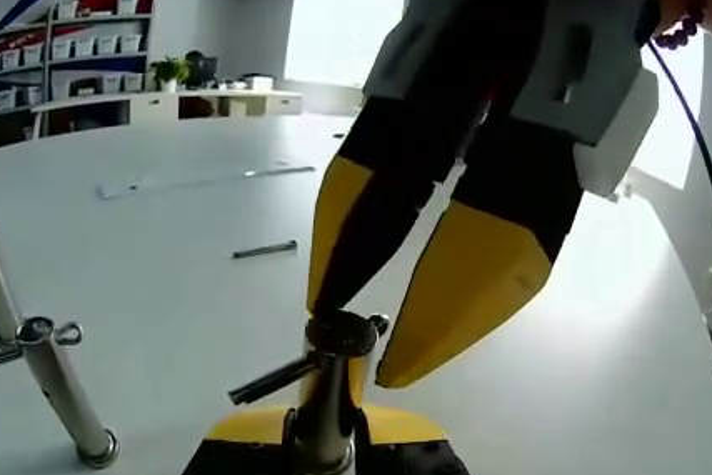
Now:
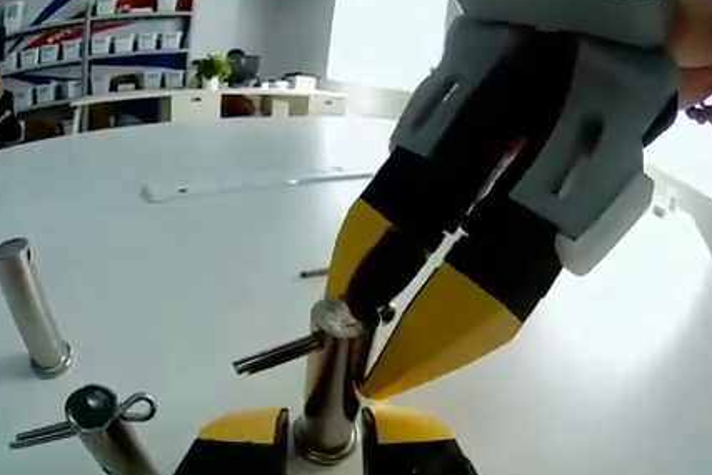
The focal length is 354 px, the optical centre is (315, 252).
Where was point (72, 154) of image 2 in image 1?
[35, 156]
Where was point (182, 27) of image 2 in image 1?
[141, 30]
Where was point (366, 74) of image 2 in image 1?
[322, 72]
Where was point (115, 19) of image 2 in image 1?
[76, 22]
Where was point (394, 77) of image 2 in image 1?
[349, 75]
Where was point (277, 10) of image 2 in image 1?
[236, 12]
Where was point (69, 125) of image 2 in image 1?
[30, 131]
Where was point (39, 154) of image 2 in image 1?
[2, 158]
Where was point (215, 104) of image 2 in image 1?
[173, 106]
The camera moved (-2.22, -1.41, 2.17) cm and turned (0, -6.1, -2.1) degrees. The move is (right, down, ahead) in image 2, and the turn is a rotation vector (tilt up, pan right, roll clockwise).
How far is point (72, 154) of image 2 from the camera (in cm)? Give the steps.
In image 1: (35, 156)
Lens distortion: too large to triangulate
Depth ≈ 51.1 cm
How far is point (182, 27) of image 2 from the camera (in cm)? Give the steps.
In image 1: (141, 30)
Lens distortion: too large to triangulate
Depth ≈ 396.3 cm
